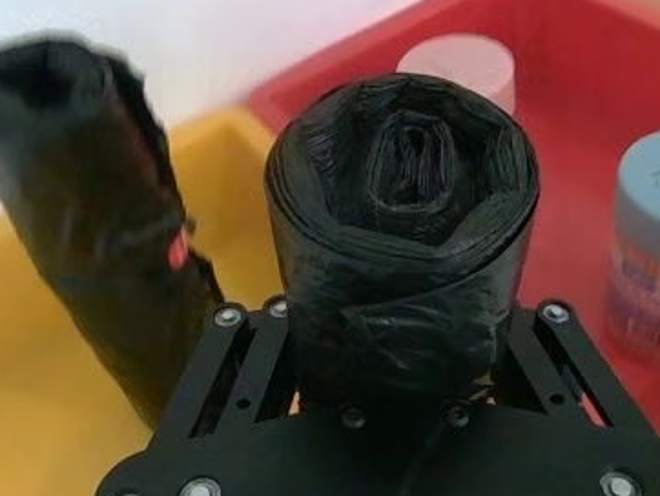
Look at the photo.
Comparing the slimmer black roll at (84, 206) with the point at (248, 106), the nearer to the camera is the slimmer black roll at (84, 206).
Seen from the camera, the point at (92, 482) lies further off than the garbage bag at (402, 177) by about 17.3 centimeters.
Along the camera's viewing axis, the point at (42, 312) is 31.3 centimeters out.
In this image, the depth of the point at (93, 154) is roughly 18.7 centimeters.
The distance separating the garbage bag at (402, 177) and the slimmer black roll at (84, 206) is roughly 11.2 centimeters.
